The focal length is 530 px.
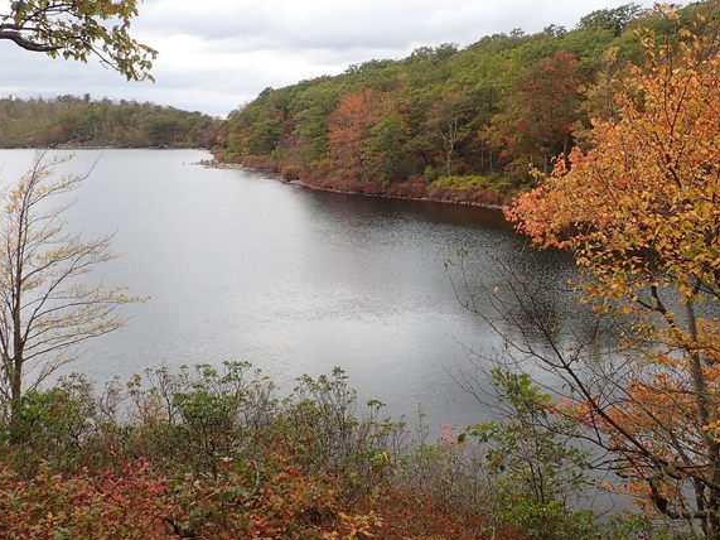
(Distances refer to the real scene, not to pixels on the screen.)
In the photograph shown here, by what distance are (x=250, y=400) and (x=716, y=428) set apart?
8.33 metres

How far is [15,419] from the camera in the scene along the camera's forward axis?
8059 millimetres

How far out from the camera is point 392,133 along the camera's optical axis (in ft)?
171

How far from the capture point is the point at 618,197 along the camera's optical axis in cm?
896

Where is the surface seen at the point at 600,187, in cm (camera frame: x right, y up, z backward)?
(411, 145, -962)

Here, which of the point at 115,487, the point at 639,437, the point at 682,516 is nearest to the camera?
the point at 115,487

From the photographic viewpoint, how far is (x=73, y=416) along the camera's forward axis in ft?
29.2

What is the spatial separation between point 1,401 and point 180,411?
483cm

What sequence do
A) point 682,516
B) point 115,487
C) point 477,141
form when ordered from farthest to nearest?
1. point 477,141
2. point 682,516
3. point 115,487

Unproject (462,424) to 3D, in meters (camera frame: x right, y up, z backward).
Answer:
(2.52, -3.86, -13.97)

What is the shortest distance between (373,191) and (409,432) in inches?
1722

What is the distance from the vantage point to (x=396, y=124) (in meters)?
52.1

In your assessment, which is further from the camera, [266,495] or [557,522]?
[557,522]

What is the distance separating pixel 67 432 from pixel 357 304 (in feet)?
47.6

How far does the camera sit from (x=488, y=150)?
51622 mm

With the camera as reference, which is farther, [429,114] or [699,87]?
[429,114]

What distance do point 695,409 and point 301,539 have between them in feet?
22.8

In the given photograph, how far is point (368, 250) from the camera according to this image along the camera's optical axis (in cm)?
3177

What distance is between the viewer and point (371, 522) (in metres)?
6.95

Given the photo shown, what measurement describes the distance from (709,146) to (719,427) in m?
3.63

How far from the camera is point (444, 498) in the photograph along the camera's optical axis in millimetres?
10009

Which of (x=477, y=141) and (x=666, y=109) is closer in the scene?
(x=666, y=109)

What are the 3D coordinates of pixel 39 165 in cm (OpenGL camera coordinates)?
(-805, 262, -1264)
